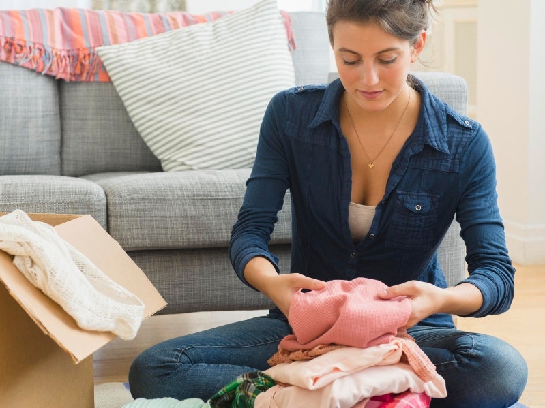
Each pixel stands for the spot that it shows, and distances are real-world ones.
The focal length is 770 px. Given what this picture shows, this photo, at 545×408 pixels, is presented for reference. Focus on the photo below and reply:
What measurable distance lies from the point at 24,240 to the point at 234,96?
3.99 feet

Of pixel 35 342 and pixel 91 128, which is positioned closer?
pixel 35 342

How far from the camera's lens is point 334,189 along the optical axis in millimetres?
1331

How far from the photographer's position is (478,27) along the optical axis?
127 inches

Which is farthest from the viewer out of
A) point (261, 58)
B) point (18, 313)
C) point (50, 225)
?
point (261, 58)

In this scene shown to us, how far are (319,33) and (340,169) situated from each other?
1.11 metres

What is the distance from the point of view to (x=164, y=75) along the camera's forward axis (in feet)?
6.91

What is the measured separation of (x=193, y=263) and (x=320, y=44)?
37.4 inches

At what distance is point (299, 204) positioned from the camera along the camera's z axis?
4.57ft

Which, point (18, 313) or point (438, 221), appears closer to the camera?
point (18, 313)

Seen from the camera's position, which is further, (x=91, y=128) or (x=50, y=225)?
(x=91, y=128)

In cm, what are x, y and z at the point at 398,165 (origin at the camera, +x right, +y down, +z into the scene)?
(21, -7, 131)

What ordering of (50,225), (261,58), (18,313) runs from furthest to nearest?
(261,58) → (50,225) → (18,313)

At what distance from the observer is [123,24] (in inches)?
88.9

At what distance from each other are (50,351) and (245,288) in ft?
2.27

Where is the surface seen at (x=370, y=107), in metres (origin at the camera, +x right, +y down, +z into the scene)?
(0.16, -0.16, 1.28)

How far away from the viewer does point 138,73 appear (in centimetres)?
211

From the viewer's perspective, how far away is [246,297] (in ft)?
5.67

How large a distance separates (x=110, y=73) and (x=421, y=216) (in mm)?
1157

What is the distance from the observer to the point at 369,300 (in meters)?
1.06

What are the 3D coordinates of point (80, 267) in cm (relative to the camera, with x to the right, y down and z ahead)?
(-27, 9, 106)

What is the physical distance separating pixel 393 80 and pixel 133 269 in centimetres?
51

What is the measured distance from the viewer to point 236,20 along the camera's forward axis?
221 centimetres
